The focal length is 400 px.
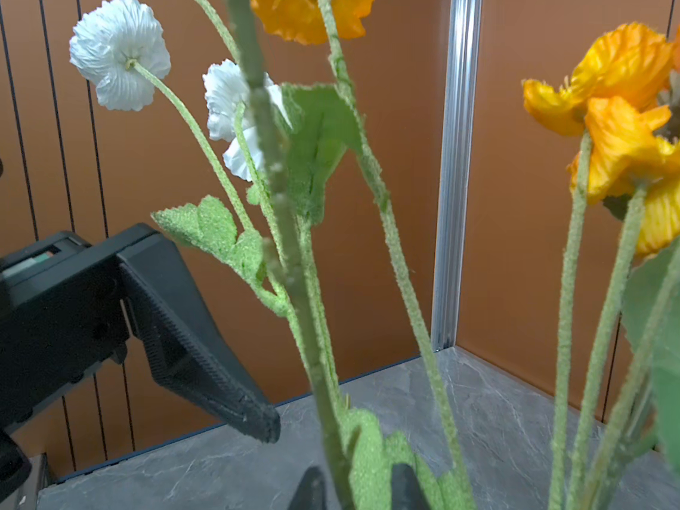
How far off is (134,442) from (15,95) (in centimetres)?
45.7

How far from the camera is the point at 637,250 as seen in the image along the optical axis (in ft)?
0.464

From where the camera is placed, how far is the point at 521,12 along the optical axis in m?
0.681

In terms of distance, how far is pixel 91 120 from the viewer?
51.4 cm

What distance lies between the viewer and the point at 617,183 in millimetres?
138

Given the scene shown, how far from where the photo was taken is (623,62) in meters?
0.132

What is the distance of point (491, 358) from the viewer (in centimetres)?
81.8

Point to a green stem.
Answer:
(296, 257)

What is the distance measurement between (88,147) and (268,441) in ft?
1.669

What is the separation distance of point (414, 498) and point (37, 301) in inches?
4.91

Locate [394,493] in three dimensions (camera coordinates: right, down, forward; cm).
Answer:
(1.1, 4.6, 8.1)

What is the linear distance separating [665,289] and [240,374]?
135 millimetres

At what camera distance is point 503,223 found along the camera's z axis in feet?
2.489

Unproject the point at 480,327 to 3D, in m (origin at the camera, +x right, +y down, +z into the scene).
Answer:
(0.299, 0.144, 0.836)

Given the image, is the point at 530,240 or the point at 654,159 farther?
the point at 530,240

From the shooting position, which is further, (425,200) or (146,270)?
(425,200)

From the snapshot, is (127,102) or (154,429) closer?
(127,102)

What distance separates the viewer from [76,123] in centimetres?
50.8
